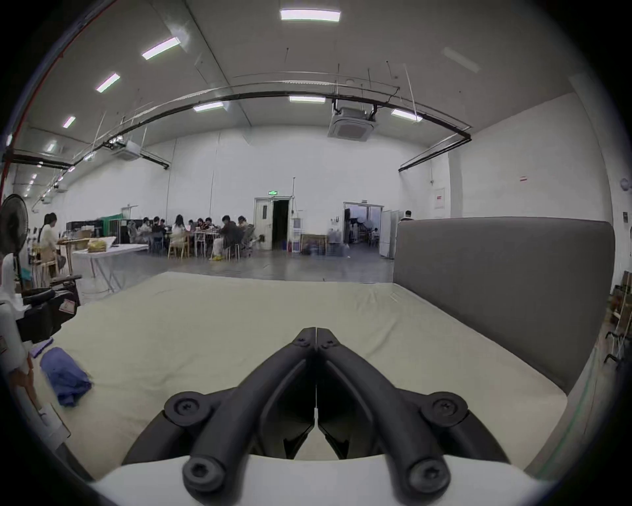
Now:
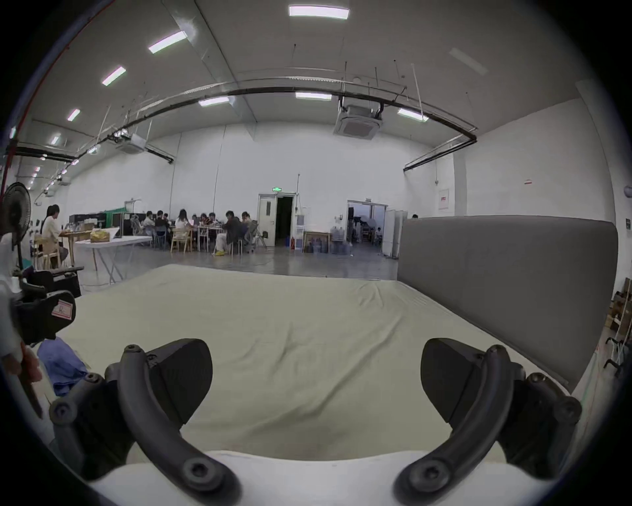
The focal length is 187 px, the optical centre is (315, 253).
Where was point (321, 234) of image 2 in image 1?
[318, 236]
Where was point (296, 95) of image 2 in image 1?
[290, 99]
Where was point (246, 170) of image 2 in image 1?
[241, 174]
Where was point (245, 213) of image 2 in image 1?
[241, 218]
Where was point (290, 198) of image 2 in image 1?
[286, 201]
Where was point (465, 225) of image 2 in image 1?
[459, 227]
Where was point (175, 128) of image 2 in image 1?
[170, 134]
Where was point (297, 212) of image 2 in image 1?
[293, 215]
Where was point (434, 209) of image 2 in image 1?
[430, 208]
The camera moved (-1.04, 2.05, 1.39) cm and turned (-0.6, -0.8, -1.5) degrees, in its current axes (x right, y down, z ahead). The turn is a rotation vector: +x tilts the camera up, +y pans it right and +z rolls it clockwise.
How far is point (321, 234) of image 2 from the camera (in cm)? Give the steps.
Match in image 1: (318, 236)
Lens distortion: small
Without the rotation = (318, 236) rotated by (0.6, 0.8, 1.5) degrees = (321, 234)
Shift in x = 321 − 321 = 0 px, too small to triangulate
Depth by eye ≈ 689.8 cm
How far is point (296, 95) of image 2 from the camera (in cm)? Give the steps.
Match in image 1: (290, 99)
Lens distortion: too large to triangulate
Depth by eye ≈ 466.3 cm
